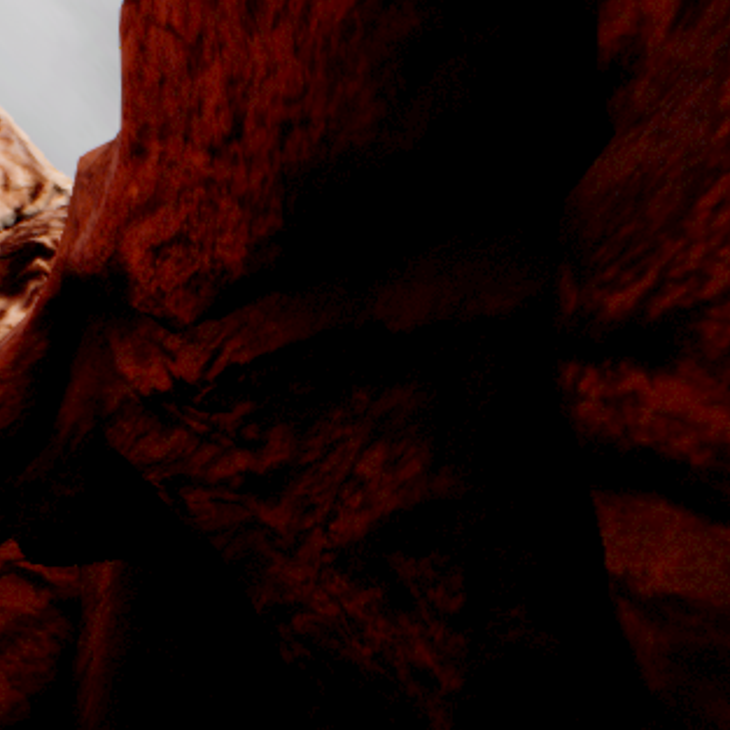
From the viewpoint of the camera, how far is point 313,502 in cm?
576

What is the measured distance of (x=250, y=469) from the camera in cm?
645

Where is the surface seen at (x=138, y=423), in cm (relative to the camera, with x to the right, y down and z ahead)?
(-244, 66, 792)

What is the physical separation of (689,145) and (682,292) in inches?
19.6

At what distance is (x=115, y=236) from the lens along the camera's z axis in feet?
23.4

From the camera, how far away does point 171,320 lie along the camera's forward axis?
278 inches

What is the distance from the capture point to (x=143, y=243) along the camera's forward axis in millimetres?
6832

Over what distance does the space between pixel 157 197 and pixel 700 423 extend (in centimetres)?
531

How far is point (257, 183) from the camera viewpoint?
5295 mm

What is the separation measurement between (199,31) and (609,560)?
4213mm

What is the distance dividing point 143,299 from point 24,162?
31.7 metres

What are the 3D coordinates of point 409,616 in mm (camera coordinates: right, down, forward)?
(253, 1474, 4179)

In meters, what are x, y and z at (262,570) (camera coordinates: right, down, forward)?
(-0.88, 1.77, 6.15)

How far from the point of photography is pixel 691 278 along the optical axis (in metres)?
2.15

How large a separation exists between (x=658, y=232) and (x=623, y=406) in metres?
0.54

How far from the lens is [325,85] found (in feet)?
14.7

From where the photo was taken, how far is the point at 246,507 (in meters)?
6.49
